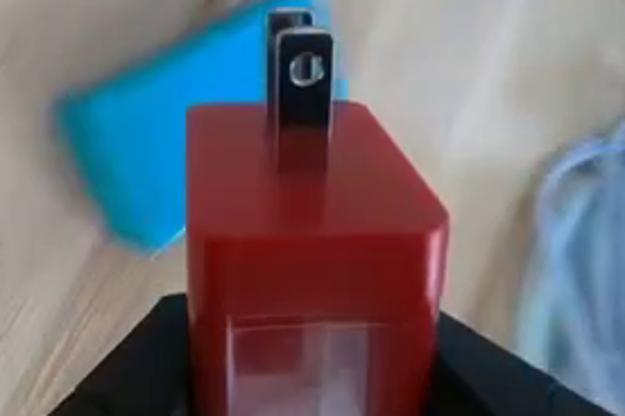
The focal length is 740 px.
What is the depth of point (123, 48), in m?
0.16
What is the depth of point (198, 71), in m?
0.15
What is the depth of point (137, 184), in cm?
14.0
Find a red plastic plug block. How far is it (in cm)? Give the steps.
Location: (306, 274)
Edge pixels: (189, 308), (438, 308)
Apparent size = 438 - 189 = 249 px
True size: about 2.5 cm
Distance = focal length * true size / apparent size = 740 * 2.5 / 249 = 7.4 cm
